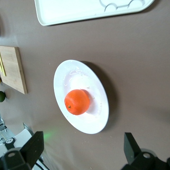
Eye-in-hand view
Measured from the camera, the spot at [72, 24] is 37.4 cm away.
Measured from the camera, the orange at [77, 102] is 36.8 cm away.
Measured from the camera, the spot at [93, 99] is 38.7 cm away.
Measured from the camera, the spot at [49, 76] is 53.5 cm away.
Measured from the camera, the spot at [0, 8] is 66.4 cm away.
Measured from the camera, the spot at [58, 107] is 55.7 cm away.
